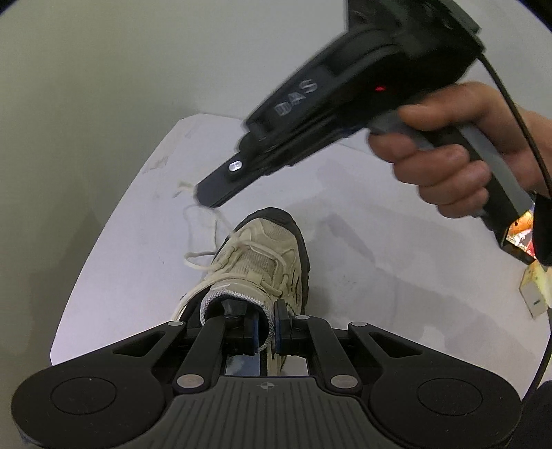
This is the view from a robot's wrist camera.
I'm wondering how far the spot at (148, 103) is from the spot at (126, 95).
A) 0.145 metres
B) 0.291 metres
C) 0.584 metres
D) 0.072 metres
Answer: D)
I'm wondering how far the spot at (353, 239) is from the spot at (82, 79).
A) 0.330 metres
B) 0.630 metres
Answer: B)
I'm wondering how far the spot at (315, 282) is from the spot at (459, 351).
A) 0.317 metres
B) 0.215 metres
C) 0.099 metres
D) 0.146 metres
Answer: B)
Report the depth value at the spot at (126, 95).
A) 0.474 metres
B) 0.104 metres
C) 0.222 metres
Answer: A)
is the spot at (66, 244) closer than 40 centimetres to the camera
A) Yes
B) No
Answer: B)
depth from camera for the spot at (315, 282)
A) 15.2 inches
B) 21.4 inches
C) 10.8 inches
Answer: C)
